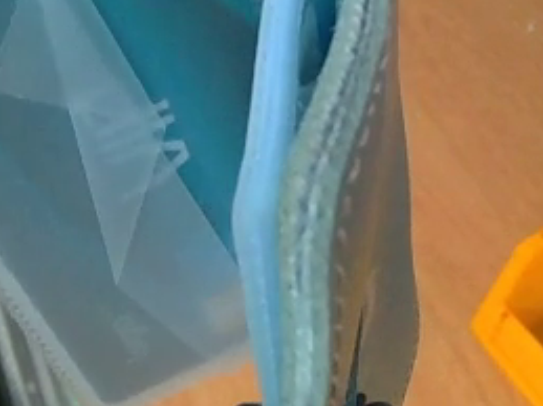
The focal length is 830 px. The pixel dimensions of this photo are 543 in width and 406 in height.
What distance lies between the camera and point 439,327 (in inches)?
19.39

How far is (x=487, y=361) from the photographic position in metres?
0.474

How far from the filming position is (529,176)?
526 millimetres

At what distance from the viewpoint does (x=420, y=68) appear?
597mm

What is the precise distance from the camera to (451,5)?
62.0 cm

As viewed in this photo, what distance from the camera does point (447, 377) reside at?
0.476 metres

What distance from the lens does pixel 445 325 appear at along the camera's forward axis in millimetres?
493
